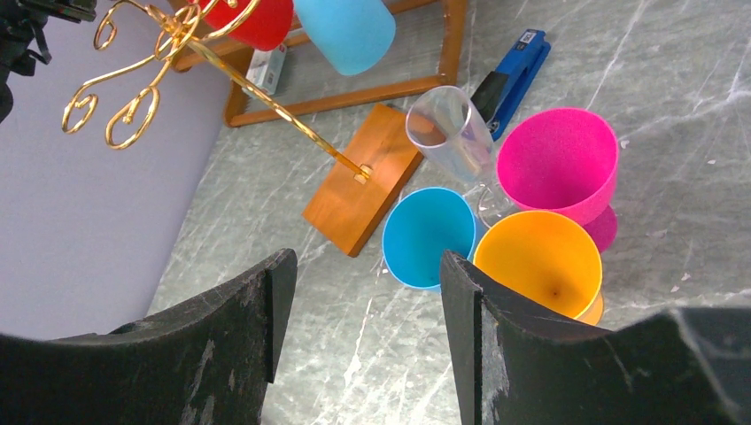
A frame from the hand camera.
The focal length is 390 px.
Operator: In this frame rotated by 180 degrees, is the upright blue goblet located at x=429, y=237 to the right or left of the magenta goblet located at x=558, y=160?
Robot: Right
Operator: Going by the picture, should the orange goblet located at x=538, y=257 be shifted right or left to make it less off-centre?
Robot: Left
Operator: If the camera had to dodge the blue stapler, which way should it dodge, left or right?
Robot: Left
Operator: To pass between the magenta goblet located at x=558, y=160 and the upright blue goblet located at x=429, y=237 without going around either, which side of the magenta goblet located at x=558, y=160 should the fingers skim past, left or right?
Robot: Left
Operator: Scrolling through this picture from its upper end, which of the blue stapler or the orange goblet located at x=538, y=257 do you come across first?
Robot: The blue stapler
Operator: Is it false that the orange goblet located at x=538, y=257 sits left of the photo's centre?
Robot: Yes
